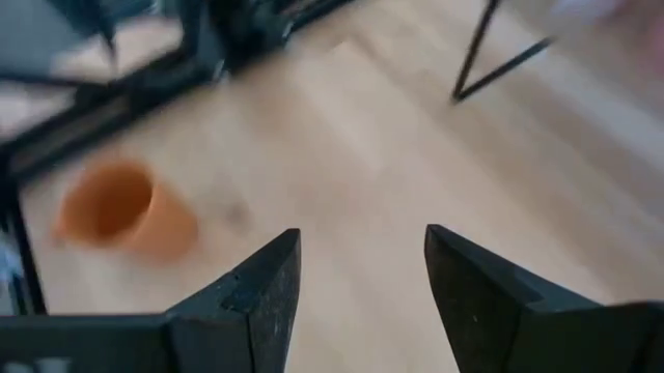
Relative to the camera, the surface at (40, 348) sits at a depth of 36 mm.
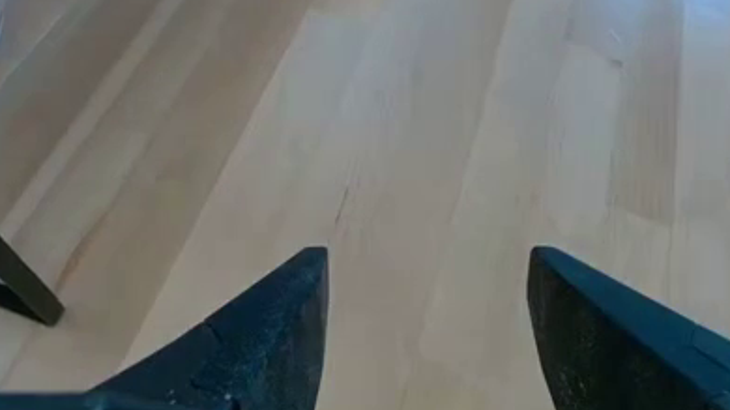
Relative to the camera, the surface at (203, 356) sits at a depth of 66 mm.
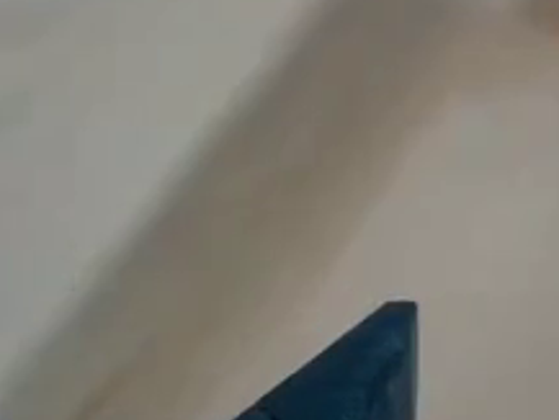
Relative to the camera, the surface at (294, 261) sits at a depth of 404 mm.
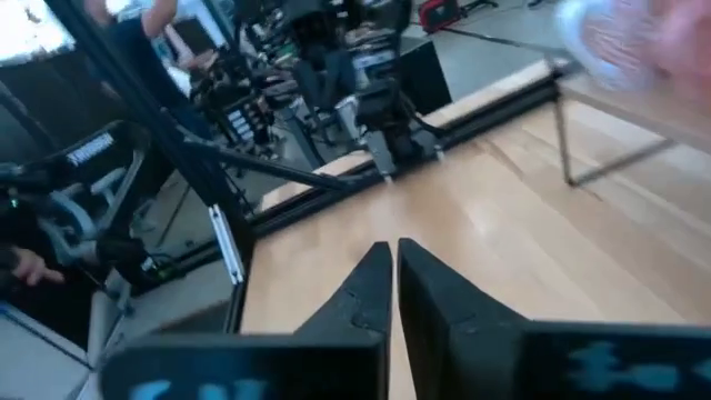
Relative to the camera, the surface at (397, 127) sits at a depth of 646 mm.
